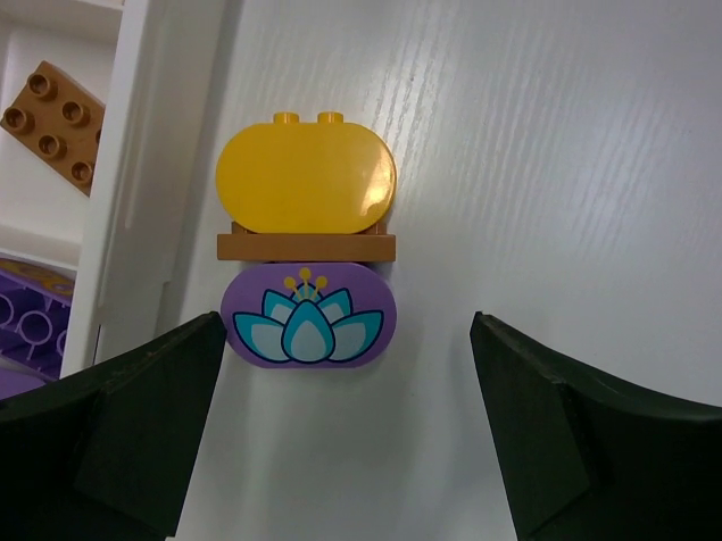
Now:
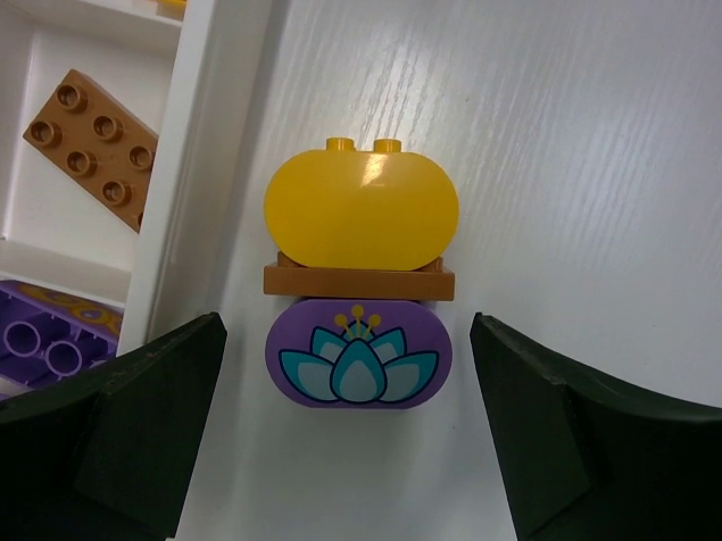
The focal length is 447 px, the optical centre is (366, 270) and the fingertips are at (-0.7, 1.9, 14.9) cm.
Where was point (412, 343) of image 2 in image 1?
[357, 303]
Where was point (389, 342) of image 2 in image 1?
[336, 302]
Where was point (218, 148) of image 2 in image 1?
[173, 126]
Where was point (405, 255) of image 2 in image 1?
[347, 219]
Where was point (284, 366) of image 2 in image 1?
[238, 328]
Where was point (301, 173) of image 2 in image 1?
[249, 145]
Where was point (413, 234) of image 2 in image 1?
[353, 199]
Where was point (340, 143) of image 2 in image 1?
[286, 117]
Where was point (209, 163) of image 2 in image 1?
[163, 143]
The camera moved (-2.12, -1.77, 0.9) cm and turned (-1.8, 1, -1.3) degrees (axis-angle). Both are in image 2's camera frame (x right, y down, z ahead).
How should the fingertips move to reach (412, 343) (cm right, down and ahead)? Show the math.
In image 1: (357, 303)
Lens distortion: small
With the camera's turn undone = (357, 303) rotated by (1.8, -1, 1.3) degrees = (349, 289)
Shift in x = 349 - 412 = -63 px
Pixels from centre = 349 - 366 = -17 px
Depth = (focal length * move right - pixels from centre * move ahead) / shift = (447 * (-2.12) - (-17) * 0.9) / (-63) = (-947.64 - (-15.3)) / (-63) = -932.34 / (-63) = 14.8 cm
Right of the camera = (x - centre x) * depth / focal length = (412 - 366) * 14.8 / 447 = 1.5 cm
Down from the camera = (y - centre y) * depth / focal length = (343 - 270) * 14.8 / 447 = 2.4 cm
From the fingertips = (right, down, depth) - fingertips = (1.5, 2.4, 14.8) - (-0.7, 1.9, 14.9) = (2.2, 0.5, -0.1) cm
Between the fingers? maybe
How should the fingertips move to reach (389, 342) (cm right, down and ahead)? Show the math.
In image 1: (336, 302)
Lens distortion: small
With the camera's turn undone = (336, 302) rotated by (1.8, -1, 1.3) degrees = (328, 287)
Shift in x = 328 - 389 = -61 px
Pixels from centre = 328 - 366 = -38 px
Depth = (focal length * move right - pixels from centre * move ahead) / shift = (447 * (-2.12) - (-38) * 0.9) / (-61) = (-947.64 - (-34.2)) / (-61) = -913.44 / (-61) = 15.0 cm
Right of the camera = (x - centre x) * depth / focal length = (389 - 366) * 15.0 / 447 = 0.8 cm
Down from the camera = (y - centre y) * depth / focal length = (342 - 270) * 15.0 / 447 = 2.4 cm
From the fingertips = (right, down, depth) - fingertips = (0.8, 2.4, 15.0) - (-0.7, 1.9, 14.9) = (1.5, 0.5, 0.1) cm
Between the fingers? yes
